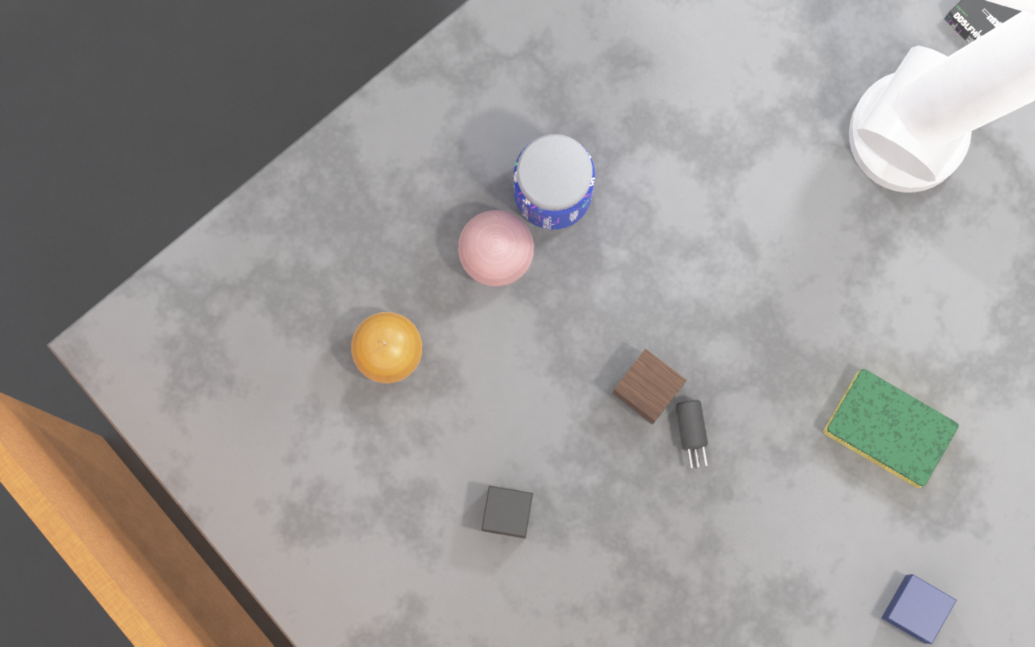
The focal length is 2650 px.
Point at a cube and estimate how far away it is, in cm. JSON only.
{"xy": [648, 386], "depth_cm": 229.7}
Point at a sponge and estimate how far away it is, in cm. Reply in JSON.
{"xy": [891, 429], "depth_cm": 230.3}
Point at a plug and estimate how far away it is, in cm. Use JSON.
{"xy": [692, 429], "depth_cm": 230.6}
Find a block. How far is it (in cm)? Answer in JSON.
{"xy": [918, 609], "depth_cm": 227.6}
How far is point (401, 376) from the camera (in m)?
2.305
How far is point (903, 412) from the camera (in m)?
2.305
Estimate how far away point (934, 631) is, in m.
2.274
